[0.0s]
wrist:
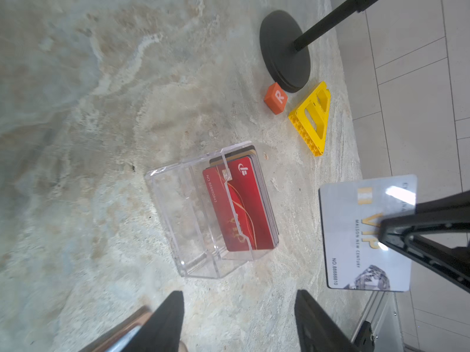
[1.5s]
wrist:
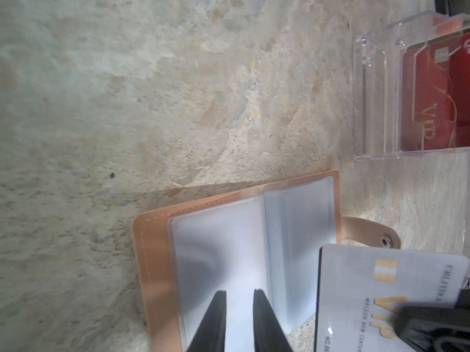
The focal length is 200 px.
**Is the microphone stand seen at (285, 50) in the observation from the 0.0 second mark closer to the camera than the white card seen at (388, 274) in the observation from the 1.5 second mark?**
No

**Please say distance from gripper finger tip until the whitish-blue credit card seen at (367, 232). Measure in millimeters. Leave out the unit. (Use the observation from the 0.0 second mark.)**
123

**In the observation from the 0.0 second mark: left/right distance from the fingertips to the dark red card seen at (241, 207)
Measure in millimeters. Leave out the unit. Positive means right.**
2

